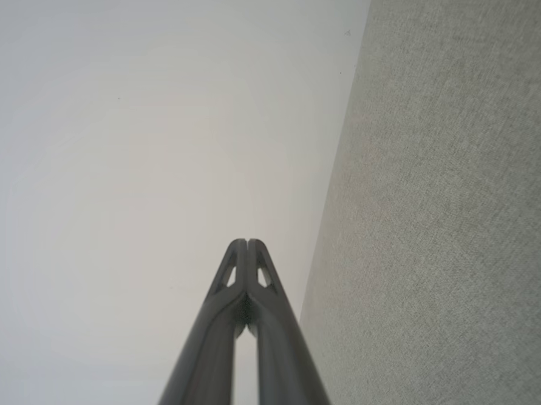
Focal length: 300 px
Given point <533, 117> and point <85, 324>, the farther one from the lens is point <85, 324>.
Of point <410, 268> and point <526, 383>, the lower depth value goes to point <526, 383>.
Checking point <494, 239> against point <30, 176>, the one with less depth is point <494, 239>.
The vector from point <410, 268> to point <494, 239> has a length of 7.7 cm.
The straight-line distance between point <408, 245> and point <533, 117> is 11.7 cm.
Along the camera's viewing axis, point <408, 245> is 22.9 cm out.
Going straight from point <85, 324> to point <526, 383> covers 74.1 cm.
